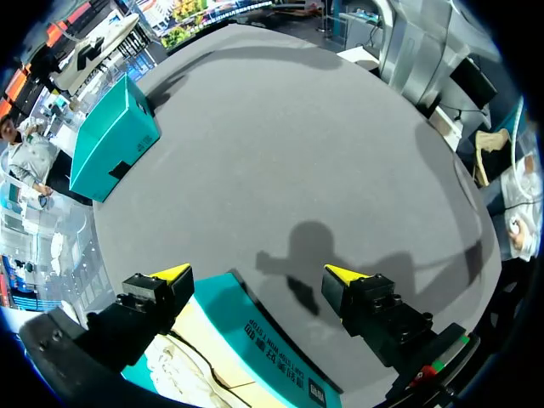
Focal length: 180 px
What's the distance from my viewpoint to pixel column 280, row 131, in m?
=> The depth is 0.351 m.
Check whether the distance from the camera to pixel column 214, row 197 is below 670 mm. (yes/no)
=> yes
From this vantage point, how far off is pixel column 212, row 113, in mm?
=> Looks like 398 mm.
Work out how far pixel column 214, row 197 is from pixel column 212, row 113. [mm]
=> 227 mm or so.
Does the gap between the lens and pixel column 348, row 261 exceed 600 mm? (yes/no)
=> no
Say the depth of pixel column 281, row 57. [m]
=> Around 0.431 m.
